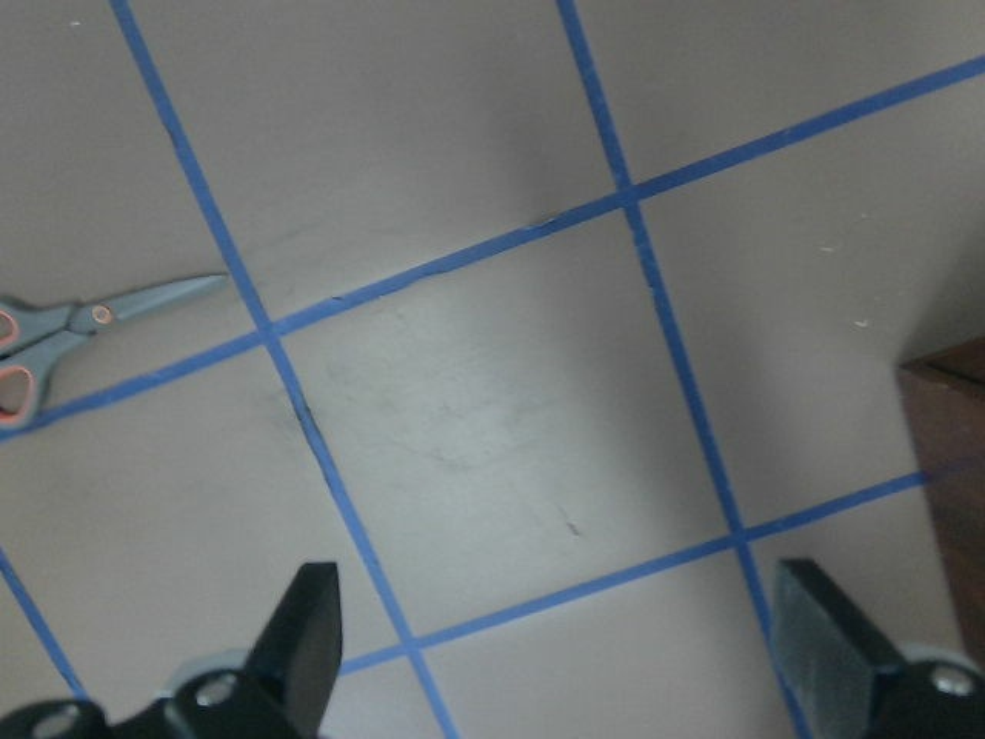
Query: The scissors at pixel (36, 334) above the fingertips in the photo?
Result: Yes.
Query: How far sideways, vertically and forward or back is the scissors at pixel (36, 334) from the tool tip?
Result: It's 0.30m to the left, 0.05m up and 0.29m forward.
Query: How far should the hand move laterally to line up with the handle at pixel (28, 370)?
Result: That's 0.31m to the left.
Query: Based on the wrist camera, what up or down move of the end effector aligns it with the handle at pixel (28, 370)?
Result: About 0.03m up.
